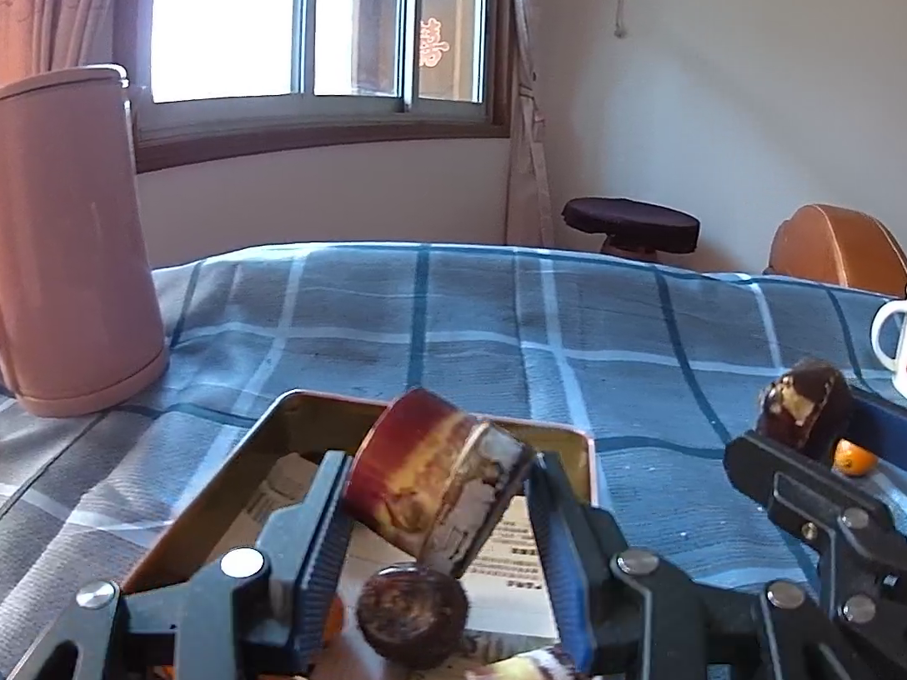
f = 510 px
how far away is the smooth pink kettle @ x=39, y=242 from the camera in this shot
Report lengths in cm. around 24.8 cm
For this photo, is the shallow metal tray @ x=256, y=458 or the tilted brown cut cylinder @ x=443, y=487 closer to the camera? the tilted brown cut cylinder
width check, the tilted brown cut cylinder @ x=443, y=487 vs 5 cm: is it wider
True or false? false
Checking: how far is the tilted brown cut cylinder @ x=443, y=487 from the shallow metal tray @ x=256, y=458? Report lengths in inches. around 6.0 in
